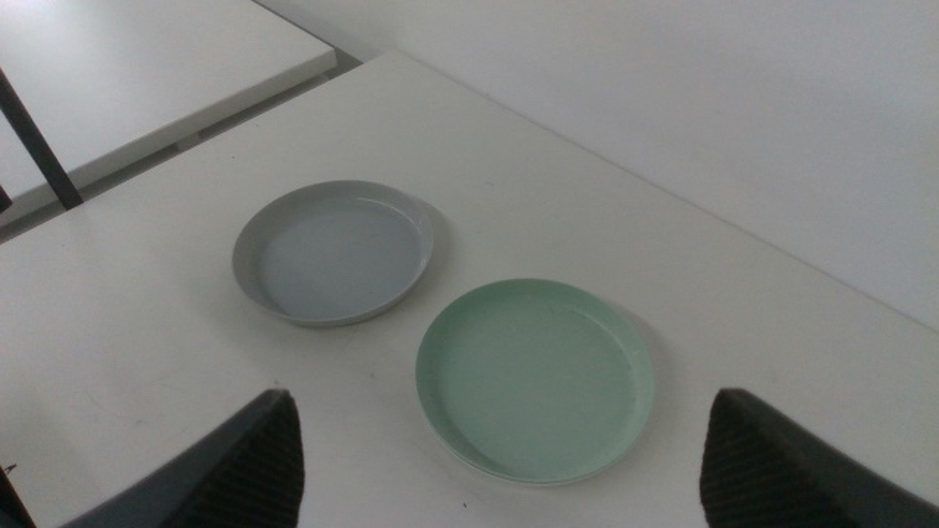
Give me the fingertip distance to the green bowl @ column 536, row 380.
42.5 cm

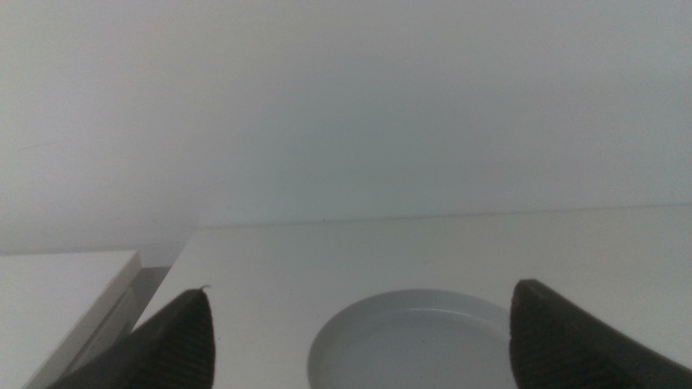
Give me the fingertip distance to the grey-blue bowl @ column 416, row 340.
32.1 cm

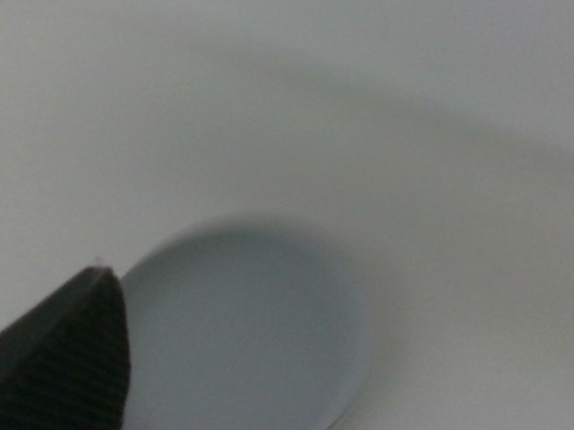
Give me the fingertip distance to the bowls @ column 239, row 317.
44.3 cm

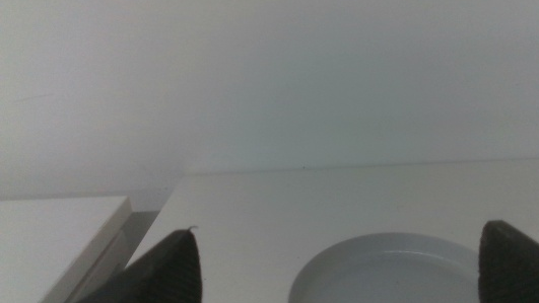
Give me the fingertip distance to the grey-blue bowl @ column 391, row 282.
32.3 cm

